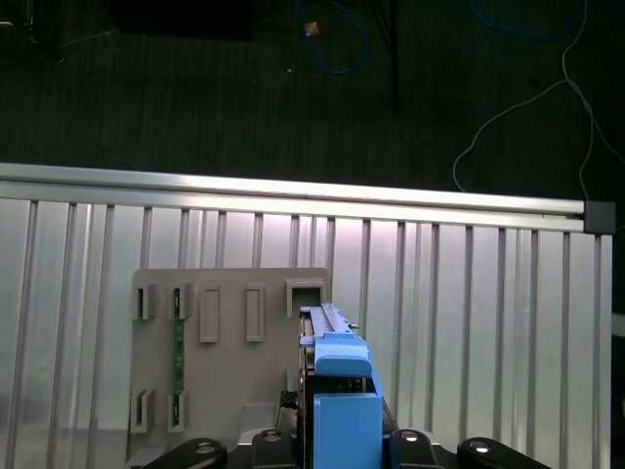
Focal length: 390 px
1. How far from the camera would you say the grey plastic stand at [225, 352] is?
Somewhere near 40.0 cm.
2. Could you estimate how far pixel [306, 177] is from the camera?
Pixel [306, 177] sits about 124.0 cm away.
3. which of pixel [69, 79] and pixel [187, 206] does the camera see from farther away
Pixel [69, 79] is more distant.
